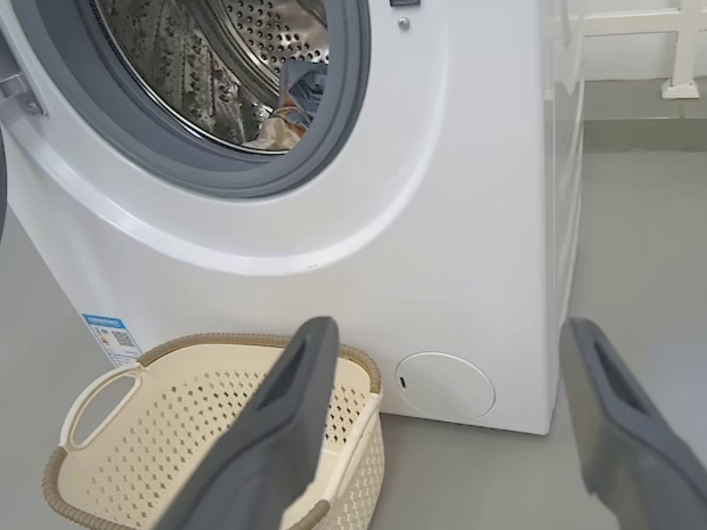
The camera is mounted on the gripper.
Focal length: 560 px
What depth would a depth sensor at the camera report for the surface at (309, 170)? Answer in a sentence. Relative to the camera, the surface at (309, 170) sits at a depth of 45.2 cm.
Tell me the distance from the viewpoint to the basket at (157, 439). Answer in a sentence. The distance from the camera to the basket at (157, 439) is 58.3 cm.
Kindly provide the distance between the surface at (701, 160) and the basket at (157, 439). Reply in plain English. Straight-line distance, the surface at (701, 160) to the basket at (157, 439): 89.3 cm.
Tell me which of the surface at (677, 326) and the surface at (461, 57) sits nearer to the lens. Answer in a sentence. Between the surface at (461, 57) and the surface at (677, 326), the nearer to the camera turns out to be the surface at (461, 57).
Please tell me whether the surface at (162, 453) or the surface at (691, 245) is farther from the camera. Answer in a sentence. Out of the surface at (162, 453) and the surface at (691, 245), the one further from the camera is the surface at (691, 245).
